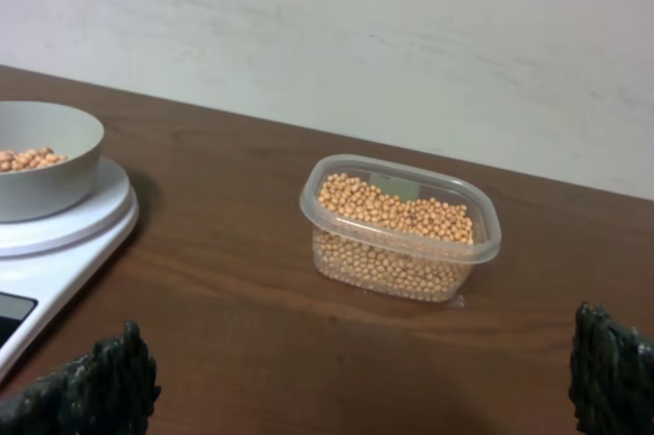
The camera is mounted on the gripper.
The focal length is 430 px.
- From the wrist camera view, how far is the bowl located at (22, 195) from the fingertips? Roughly is fine.
- 11 inches
- What lateral correction lines the TCP up with the scale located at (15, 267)? Roughly is fine.
- 9 inches to the left
- Guess how far the scale is from the lens. Roughly is fine.
- 11 inches
